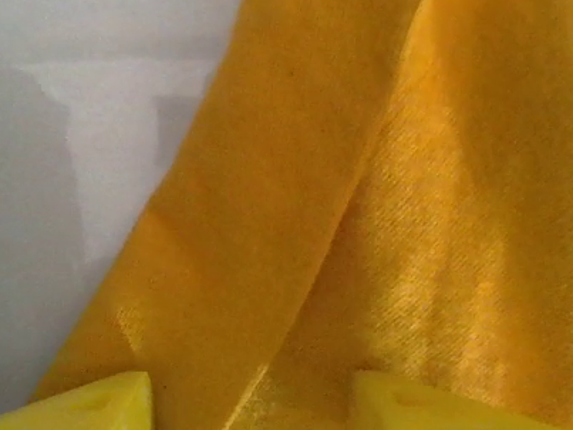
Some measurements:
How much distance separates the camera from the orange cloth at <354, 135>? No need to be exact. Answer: 9 centimetres, roughly.
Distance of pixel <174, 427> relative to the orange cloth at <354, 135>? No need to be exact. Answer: The distance is about 6 centimetres.
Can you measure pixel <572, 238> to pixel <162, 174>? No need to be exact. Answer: Best guess: 7 centimetres.
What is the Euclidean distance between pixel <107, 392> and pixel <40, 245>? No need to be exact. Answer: I get 3 centimetres.
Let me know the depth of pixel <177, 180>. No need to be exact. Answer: Around 9 centimetres.
